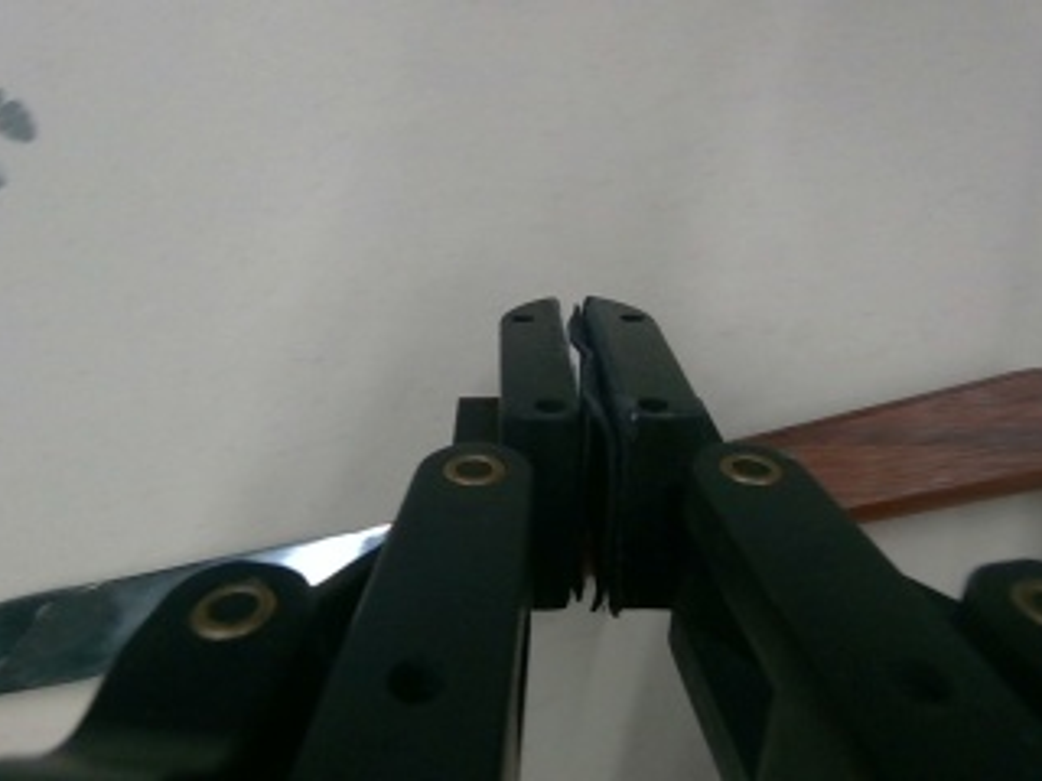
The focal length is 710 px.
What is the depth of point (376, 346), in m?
0.126
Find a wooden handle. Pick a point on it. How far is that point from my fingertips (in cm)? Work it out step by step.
Where the fingertips would meet: at (587, 403), depth ≈ 11.2 cm
Wooden handle: at (981, 440), depth ≈ 10.4 cm
Forward = object depth - fingertip depth = 10.4 - 11.2 = -0.8 cm
Right of the fingertips ≈ 5.8 cm
Down from the fingertips ≈ 0.6 cm
Total distance = √(forward² + right² + down²) = √((-0.8)² + 5.8² + 0.6²) = 5.9 cm
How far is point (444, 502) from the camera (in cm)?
6.9
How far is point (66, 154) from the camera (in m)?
0.152
